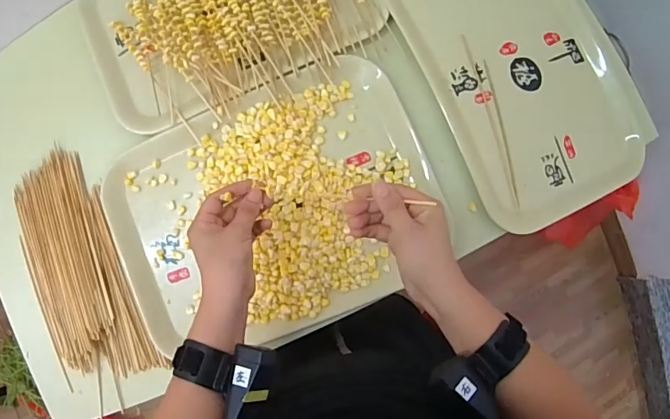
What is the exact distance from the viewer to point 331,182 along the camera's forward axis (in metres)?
0.562

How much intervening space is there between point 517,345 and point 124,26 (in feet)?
1.975

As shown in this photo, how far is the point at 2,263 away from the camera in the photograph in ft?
1.825

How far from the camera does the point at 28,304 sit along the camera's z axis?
553mm

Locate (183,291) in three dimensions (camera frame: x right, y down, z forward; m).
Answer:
(-0.182, 0.101, 0.558)

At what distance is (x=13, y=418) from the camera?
3.886ft

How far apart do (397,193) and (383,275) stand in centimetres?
16.7

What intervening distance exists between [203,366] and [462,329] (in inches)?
8.78

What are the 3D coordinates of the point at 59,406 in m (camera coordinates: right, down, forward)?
(-0.370, 0.277, 0.545)

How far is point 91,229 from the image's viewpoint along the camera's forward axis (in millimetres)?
558

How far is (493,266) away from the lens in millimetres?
1271

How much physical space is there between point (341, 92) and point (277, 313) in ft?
0.907

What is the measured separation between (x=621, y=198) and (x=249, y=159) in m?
0.874

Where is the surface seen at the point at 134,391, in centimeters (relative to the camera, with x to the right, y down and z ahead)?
(-25.3, 23.8, 55.3)

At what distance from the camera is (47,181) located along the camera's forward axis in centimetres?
56.1

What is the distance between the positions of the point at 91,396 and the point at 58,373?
0.190 feet

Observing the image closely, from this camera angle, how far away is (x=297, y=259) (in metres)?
0.553

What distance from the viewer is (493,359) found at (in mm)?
381
